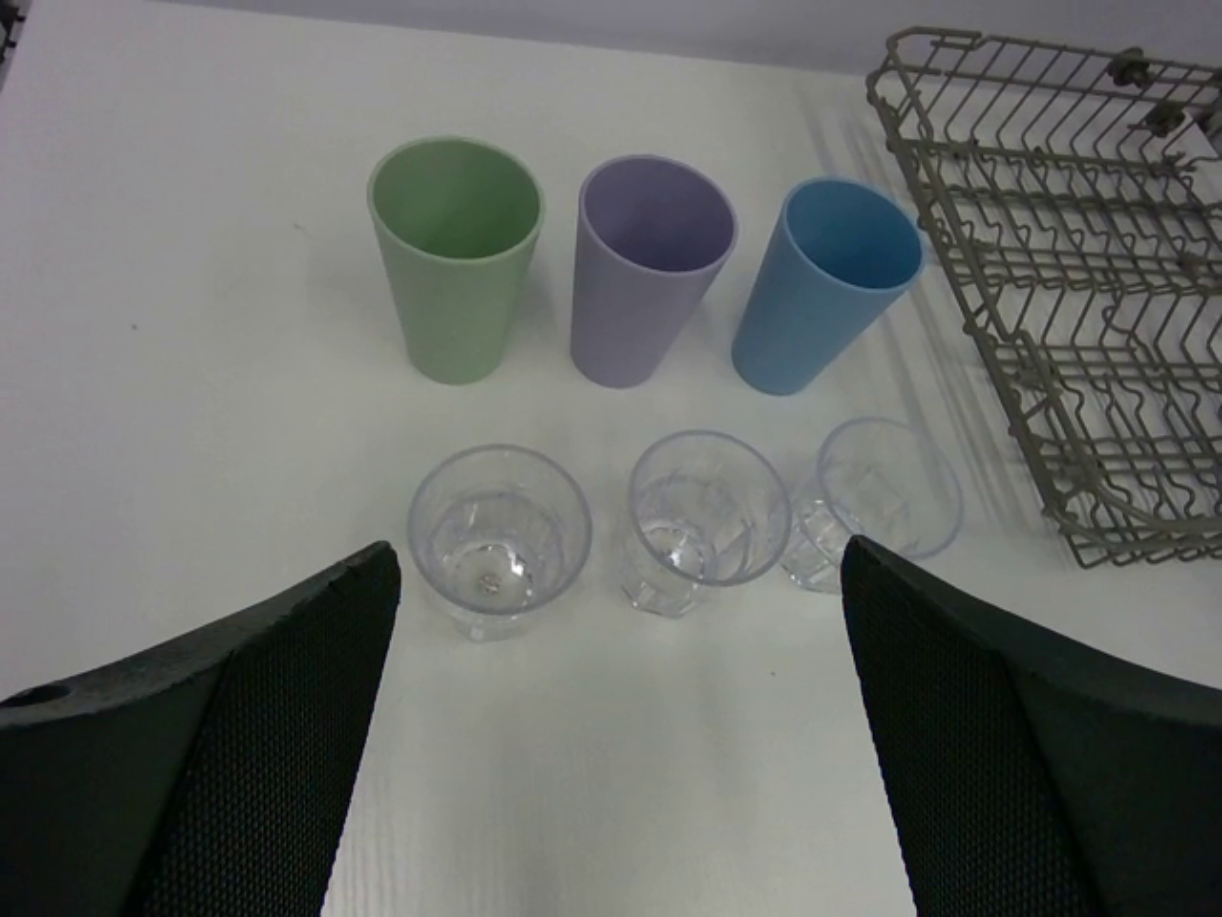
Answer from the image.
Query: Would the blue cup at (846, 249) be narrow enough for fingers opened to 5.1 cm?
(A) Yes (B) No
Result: B
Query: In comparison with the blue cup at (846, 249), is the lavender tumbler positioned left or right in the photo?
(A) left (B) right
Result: A
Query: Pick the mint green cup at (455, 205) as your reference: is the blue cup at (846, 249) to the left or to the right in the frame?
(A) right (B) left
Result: A
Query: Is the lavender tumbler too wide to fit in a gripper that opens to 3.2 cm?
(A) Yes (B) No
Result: A
